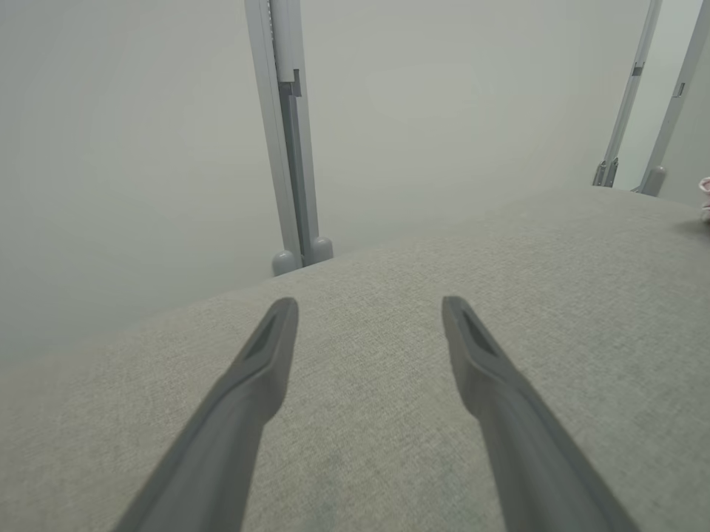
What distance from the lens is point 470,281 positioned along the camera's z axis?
0.912 ft

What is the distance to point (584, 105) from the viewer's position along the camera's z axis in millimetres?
909

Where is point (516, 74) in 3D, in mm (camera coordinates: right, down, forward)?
(335, -398, 742)

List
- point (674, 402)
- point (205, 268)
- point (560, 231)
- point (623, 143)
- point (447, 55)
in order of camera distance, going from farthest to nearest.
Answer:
point (623, 143)
point (447, 55)
point (205, 268)
point (560, 231)
point (674, 402)

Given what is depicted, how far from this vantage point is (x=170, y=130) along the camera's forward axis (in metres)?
0.47

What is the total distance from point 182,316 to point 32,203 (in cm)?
29.4

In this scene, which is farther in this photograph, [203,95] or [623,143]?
[623,143]

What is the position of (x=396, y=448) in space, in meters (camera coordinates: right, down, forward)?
(0.019, 0.082, 0.158)

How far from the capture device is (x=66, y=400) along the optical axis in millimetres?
203

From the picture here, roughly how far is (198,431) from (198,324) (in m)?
0.22

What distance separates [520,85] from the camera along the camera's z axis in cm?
76.2

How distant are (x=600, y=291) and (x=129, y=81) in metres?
0.52

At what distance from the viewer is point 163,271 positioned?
0.53 m

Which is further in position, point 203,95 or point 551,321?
point 203,95

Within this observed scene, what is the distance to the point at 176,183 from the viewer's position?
49.5 cm

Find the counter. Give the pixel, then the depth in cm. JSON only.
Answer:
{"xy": [569, 369], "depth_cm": 19.1}

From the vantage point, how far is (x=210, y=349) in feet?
0.76

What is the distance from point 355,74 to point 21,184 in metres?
0.45
